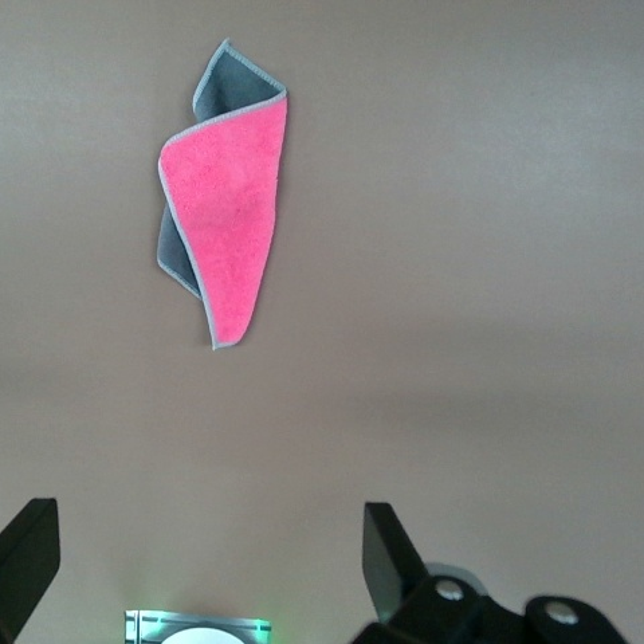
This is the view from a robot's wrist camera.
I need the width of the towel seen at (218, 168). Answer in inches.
4.7 inches
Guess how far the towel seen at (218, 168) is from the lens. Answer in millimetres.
531 millimetres
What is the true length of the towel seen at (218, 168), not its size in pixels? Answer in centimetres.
27.0 centimetres
